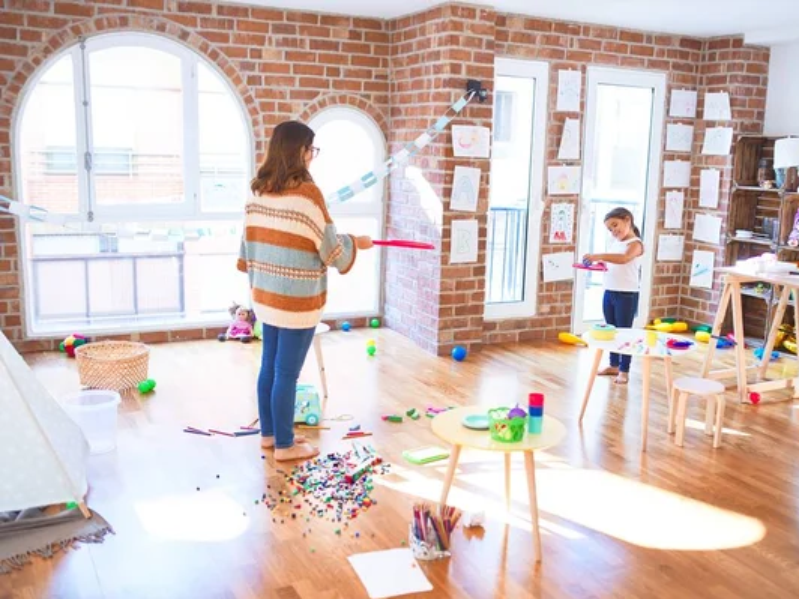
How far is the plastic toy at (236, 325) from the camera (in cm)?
591.8
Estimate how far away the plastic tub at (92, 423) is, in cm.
375.6
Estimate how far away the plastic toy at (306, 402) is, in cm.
418.4
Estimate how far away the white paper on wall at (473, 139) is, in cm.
563.7
